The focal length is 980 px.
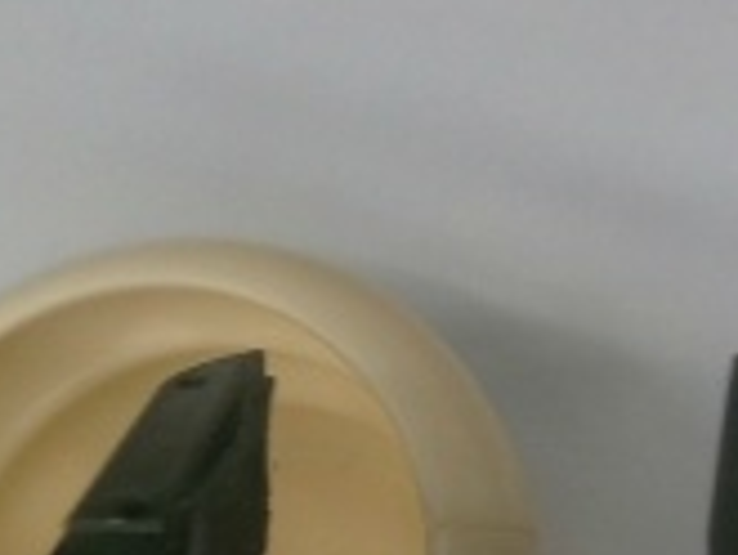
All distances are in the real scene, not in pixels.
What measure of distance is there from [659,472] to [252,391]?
0.141 meters

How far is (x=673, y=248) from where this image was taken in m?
0.233

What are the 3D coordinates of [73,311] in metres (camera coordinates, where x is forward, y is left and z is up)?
(0.138, 0.041, -0.005)

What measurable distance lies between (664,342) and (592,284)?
22mm

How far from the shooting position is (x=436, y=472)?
11.9cm

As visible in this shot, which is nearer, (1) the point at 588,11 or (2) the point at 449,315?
(2) the point at 449,315

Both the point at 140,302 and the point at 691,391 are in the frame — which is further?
the point at 691,391

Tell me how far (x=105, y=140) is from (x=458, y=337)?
0.115m

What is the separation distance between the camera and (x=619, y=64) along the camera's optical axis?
10.14 inches

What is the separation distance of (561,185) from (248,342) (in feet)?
0.401

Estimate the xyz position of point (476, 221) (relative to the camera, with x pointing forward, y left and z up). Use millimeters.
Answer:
(245, -27, 13)

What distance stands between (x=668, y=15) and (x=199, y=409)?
0.696 ft

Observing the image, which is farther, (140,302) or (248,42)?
(248,42)

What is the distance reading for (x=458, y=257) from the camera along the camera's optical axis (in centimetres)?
24.1

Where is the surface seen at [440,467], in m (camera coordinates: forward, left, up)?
(0.120, -0.009, -0.024)

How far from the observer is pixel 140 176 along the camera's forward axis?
10.50 inches

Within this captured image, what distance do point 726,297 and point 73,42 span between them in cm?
19.4

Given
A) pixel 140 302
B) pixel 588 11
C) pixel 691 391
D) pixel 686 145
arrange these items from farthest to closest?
pixel 588 11 → pixel 686 145 → pixel 691 391 → pixel 140 302

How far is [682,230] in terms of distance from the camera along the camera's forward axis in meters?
0.235

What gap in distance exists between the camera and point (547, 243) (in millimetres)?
239

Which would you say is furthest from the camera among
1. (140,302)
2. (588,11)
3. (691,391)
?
(588,11)

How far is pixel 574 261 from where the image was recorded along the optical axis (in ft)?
0.773

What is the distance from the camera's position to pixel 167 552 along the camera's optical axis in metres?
0.069
